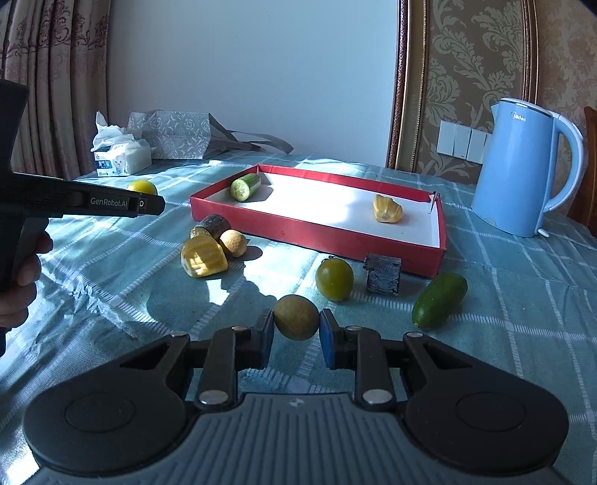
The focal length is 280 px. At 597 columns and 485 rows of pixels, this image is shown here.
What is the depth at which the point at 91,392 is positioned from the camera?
4.7cm

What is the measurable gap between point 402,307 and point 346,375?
92 millimetres

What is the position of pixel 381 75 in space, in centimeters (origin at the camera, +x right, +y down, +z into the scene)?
(23.1, -46.6, 62.5)

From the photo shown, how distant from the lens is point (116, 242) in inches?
12.19

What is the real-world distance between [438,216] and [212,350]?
0.35 m

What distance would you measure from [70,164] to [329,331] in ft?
4.08

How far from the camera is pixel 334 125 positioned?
747 millimetres

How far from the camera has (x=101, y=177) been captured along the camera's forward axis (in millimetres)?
573

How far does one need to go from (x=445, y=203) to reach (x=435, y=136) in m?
0.28

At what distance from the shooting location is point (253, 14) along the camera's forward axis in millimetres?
659

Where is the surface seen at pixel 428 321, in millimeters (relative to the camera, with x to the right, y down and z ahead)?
(106, 58, 200)

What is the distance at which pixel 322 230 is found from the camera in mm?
289

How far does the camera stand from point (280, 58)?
71.2 cm

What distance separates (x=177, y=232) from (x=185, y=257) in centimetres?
9.5

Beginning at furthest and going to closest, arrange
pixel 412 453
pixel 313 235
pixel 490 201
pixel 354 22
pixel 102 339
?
pixel 354 22 → pixel 490 201 → pixel 313 235 → pixel 102 339 → pixel 412 453

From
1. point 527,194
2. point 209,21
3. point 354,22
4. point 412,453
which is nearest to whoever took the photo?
point 412,453

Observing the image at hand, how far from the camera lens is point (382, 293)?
0.799 ft

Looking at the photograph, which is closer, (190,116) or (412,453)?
(412,453)

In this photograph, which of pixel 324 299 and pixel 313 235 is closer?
pixel 324 299

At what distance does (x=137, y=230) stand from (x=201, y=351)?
322 mm

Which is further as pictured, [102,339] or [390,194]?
[390,194]

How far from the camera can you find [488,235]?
0.37 metres

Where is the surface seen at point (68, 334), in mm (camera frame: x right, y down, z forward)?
(-202, 76, 177)
